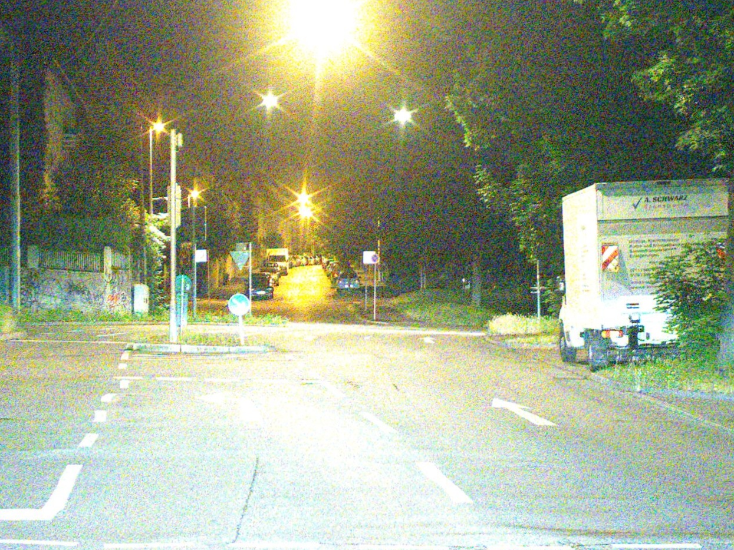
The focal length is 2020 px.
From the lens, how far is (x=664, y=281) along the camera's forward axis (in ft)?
104

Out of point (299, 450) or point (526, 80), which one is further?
point (526, 80)

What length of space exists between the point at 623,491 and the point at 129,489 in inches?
142

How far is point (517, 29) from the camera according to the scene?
46112 mm

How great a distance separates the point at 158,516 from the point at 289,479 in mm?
2539

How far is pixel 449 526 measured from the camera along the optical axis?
12.8m

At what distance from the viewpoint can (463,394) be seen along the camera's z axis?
2681 centimetres

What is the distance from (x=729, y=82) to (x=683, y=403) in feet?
14.6

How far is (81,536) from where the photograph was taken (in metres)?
11.8

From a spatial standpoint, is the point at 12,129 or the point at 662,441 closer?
the point at 662,441

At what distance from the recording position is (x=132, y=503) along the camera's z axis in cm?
1361

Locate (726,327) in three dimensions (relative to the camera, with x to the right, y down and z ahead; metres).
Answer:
(5.18, 0.75, 29.16)

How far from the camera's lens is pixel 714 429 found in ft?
70.2

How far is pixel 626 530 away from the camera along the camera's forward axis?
12.6m

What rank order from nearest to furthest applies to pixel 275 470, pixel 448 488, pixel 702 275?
1. pixel 448 488
2. pixel 275 470
3. pixel 702 275

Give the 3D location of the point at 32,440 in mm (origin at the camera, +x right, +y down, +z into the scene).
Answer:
(-3055, 1507, 18396)

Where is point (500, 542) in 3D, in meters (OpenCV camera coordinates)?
(0.79, 1.57, 11.93)

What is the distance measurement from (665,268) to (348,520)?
19.5 m

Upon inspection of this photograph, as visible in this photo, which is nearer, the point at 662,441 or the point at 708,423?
the point at 662,441

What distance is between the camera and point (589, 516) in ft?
43.6

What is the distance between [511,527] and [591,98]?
30290 millimetres

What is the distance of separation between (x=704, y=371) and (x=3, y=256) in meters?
43.5

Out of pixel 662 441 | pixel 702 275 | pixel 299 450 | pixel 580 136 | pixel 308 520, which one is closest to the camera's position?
pixel 308 520
